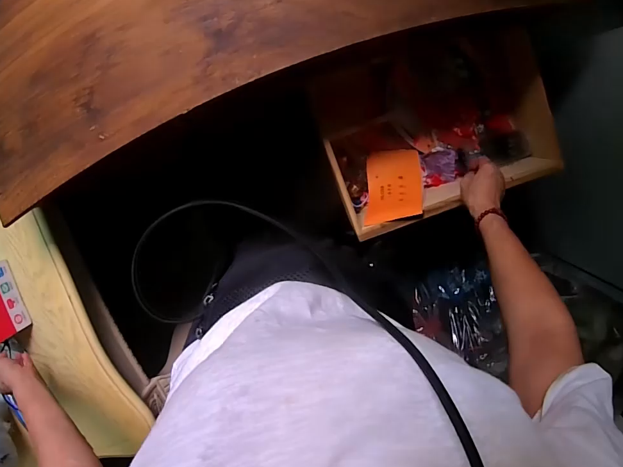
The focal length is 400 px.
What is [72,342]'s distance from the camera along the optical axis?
1.879 feet

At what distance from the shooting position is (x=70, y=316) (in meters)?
0.560

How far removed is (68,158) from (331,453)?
443 mm

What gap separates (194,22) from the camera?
1.269 feet

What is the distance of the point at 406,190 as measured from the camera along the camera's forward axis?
668mm

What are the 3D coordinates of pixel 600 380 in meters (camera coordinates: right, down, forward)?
(0.223, 0.108, 0.229)

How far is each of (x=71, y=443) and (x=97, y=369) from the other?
0.270 metres

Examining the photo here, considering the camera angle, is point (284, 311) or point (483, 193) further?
point (483, 193)

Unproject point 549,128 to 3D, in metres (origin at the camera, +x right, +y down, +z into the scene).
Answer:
(0.417, -0.197, 0.592)

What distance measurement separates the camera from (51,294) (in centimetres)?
55.2

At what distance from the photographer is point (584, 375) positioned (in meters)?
0.236

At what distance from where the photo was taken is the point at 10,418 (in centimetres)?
61.3

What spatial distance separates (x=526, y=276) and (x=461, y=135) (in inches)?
15.22

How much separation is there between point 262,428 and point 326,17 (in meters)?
0.396

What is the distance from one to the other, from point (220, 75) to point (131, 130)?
118mm

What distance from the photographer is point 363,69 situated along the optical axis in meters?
0.684

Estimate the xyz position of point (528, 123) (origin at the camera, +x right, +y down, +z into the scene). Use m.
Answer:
(0.421, -0.226, 0.672)

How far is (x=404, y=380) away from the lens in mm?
200

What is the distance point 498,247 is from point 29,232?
0.699 metres
